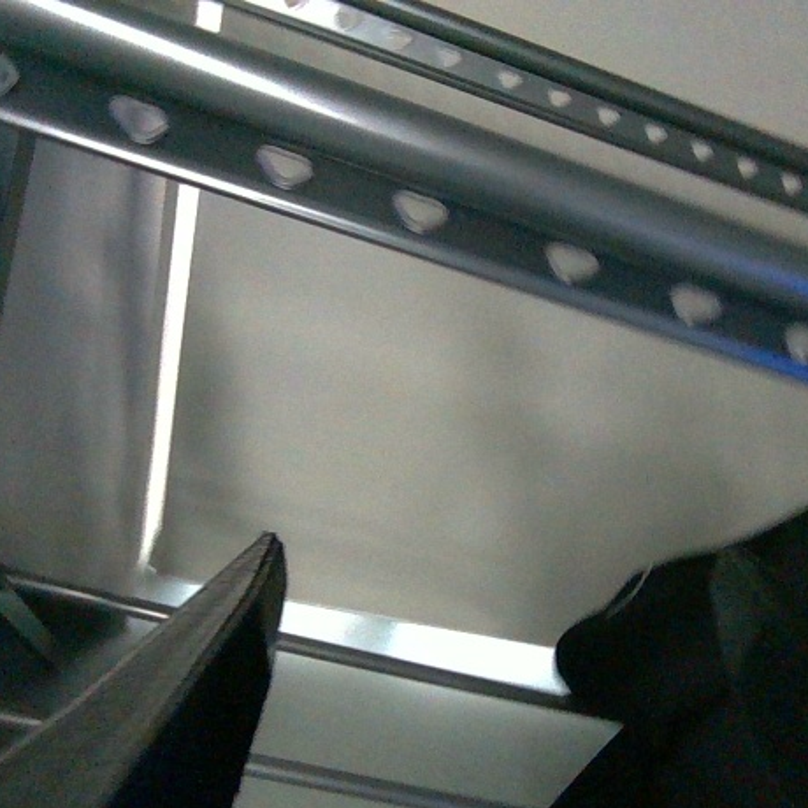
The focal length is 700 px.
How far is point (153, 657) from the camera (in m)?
0.072
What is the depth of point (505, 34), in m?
0.750
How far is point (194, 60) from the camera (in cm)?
24.3
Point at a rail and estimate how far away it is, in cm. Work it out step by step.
Location: (431, 215)
Edges: (417, 254), (460, 122)
Span in pixels = sqrt((460 - 417)^2 + (254 - 122)^2) = 139 px
True span ≈ 5.1 cm
Distance from the camera = focal length * true span / span in pixels = 700 * 5.1 / 139 = 25.7 cm
